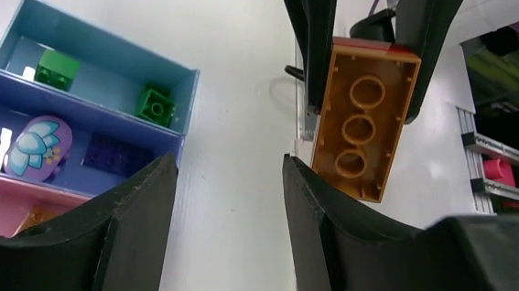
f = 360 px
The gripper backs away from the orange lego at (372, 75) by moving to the left.
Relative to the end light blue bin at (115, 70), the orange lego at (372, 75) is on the right in the image.
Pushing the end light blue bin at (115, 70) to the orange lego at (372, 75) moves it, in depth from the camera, closer
